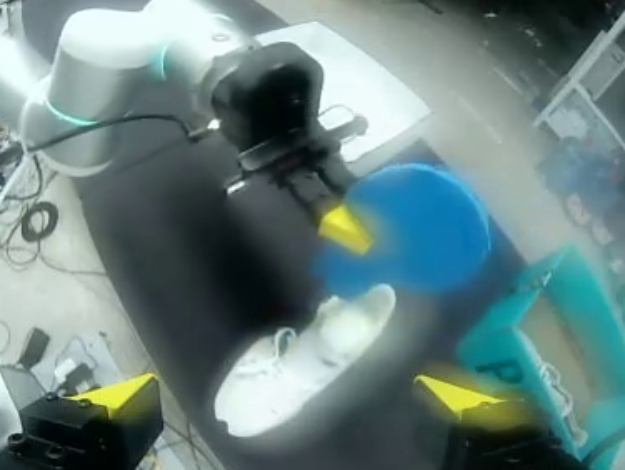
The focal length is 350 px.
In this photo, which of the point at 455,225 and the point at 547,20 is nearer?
the point at 455,225

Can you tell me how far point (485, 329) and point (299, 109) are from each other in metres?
0.460

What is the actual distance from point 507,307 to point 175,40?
0.608 metres

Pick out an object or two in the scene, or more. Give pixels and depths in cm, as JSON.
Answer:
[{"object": "insole", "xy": [410, 230], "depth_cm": 20.6}, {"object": "shoe", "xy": [299, 359], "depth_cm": 38.6}]

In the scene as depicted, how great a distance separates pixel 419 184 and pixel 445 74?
2.764 m

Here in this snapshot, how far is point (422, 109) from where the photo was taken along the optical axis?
67.7 cm

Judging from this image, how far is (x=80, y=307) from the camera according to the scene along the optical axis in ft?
3.662

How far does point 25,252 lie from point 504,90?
350.7 cm

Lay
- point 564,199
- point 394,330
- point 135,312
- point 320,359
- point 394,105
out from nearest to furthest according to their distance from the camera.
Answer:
point 320,359, point 135,312, point 394,330, point 394,105, point 564,199

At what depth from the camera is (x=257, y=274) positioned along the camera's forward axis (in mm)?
548

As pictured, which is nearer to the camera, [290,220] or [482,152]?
[290,220]

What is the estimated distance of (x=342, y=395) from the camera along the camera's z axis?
490 mm

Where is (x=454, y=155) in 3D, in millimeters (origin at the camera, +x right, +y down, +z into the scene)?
(878, -495, 2023)

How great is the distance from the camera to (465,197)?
6.04 inches

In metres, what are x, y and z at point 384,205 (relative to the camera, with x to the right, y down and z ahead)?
(0.045, -0.018, 0.217)

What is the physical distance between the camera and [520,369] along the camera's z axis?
1.426ft

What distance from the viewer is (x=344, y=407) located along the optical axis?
483 millimetres

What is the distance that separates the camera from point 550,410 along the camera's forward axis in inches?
15.55
